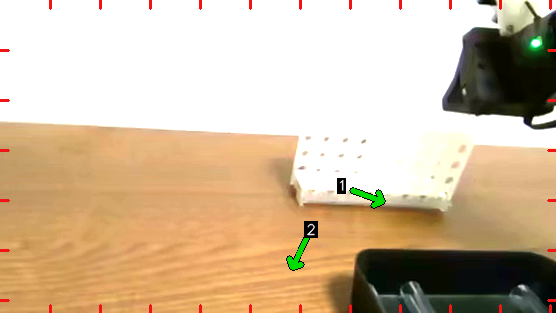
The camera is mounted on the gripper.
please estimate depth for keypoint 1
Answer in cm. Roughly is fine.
53 centimeters
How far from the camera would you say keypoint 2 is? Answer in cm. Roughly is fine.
40 centimeters
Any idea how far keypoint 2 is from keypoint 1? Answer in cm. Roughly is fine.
17 centimeters
